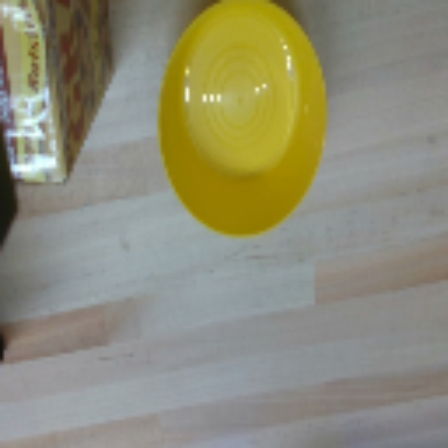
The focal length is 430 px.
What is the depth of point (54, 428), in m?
0.472
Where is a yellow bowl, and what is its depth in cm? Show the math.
Location: (243, 110)
Opposite edges: (159, 119), (323, 119)
Apparent size = 323 - 159 = 164 px
True size: about 12.9 cm
Distance from the camera = focal length * true size / apparent size = 430 * 12.9 / 164 = 33.8 cm
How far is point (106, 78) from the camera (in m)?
0.329
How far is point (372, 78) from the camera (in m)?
0.336
